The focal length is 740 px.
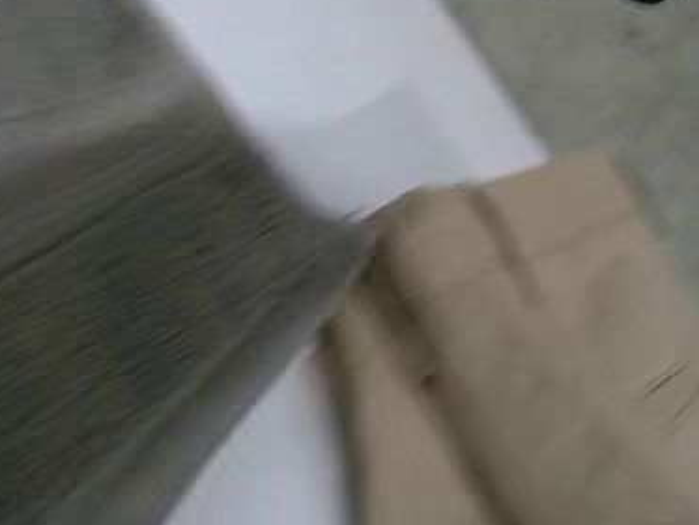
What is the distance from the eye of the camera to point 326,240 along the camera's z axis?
11.90 inches

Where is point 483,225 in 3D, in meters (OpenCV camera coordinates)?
(0.051, -0.015, 0.287)

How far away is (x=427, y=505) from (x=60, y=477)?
0.111 meters

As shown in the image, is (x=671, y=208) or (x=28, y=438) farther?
(x=671, y=208)

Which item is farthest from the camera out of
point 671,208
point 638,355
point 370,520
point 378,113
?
point 671,208

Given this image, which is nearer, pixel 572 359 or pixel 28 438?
pixel 28 438

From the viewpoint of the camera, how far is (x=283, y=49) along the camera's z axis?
36.1 centimetres

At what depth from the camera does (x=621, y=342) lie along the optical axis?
27.9 cm

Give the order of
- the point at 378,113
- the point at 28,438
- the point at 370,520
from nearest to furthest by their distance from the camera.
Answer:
the point at 28,438 → the point at 370,520 → the point at 378,113

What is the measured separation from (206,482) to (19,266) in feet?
0.264

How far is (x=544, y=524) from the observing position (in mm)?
225

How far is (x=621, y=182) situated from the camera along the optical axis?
1.186ft

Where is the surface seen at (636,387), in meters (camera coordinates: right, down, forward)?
(0.099, 0.043, 0.262)

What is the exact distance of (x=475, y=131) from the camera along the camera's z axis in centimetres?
51.5

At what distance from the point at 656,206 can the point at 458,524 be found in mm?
439

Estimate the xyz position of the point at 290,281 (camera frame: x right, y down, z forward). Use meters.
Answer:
(-0.022, 0.007, 0.276)

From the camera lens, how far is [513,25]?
1.952ft

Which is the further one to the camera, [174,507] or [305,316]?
[305,316]

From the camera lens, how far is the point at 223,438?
0.730 feet

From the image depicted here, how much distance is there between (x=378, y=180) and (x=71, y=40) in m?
0.165

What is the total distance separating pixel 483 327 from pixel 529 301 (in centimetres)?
2.7

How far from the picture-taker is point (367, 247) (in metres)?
0.264

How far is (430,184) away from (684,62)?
0.895 ft
